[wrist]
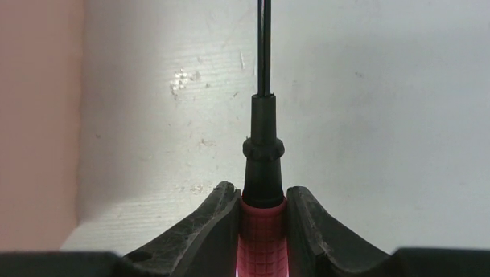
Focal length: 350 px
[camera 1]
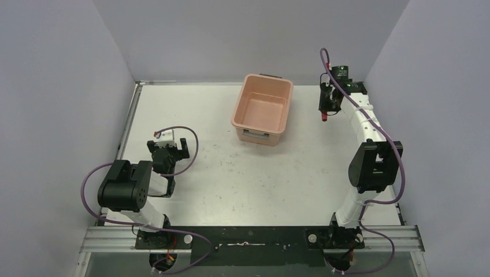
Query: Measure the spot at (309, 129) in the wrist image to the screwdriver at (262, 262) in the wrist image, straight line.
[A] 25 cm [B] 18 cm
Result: [B]
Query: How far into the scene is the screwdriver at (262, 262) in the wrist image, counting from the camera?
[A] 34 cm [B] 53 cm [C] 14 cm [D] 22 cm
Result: [C]
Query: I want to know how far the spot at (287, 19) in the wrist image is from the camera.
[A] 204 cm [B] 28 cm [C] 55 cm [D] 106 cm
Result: [B]
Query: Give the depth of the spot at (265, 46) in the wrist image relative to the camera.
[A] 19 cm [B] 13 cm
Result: [B]
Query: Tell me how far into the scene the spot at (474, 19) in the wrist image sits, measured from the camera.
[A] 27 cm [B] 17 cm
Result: [A]
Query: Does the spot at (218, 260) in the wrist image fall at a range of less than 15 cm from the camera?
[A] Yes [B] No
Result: [A]
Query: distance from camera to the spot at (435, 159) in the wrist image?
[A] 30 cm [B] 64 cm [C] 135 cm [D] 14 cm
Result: [A]
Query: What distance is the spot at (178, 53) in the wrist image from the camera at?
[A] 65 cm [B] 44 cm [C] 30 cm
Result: [C]
